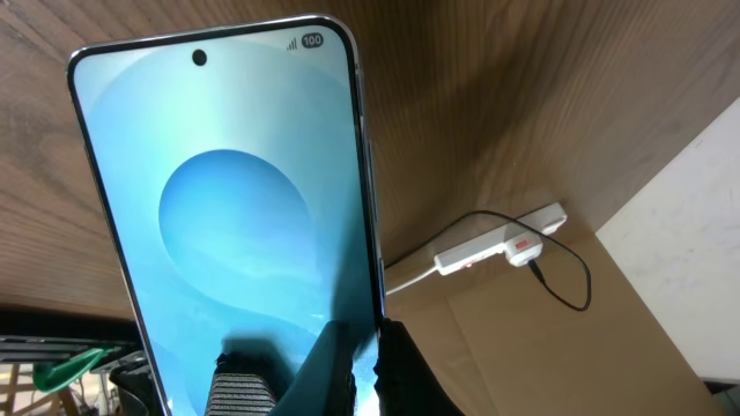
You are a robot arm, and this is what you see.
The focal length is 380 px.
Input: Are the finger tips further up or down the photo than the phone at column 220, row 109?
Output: The finger tips are further down in the photo.
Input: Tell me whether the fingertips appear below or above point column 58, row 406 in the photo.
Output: In the photo, the fingertips are above point column 58, row 406.
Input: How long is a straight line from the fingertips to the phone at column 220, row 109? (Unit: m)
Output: My estimate: 0.065 metres.
